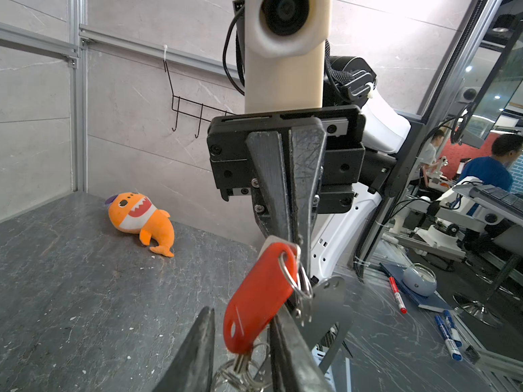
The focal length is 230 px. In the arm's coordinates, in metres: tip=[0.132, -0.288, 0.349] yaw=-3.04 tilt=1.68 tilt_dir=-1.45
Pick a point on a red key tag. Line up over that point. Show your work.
Red key tag: at (260, 296)
Going straight down, the gripper lands at: (241, 322)
Gap right in the picture ≈ 0.005 m
Gap up in the picture ≈ -0.003 m
Picture right, in the arm's axes = (cos(yaw), sin(yaw)) = (cos(-3.04), sin(-3.04)) = (-0.995, -0.101)
Picture up, in the arm's axes = (-sin(yaw), cos(yaw)) = (0.101, -0.995)
Move = gap right · picture right + gap up · picture up = 0.005 · (-0.995, -0.101) + (-0.003) · (0.101, -0.995) = (-0.005, 0.002) m
New position = tip + move = (0.132, -0.288) + (-0.005, 0.002) = (0.127, -0.286) m
Length of the move = √((-0.005)² + 0.002²) = 0.005 m
Lined up before the move (within 0.02 m)? 0.005 < 0.02, so yes
